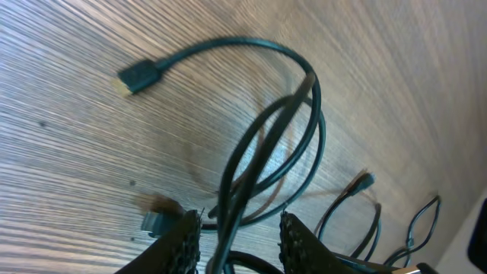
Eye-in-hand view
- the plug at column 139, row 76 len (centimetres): 2.7
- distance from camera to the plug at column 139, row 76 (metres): 0.145
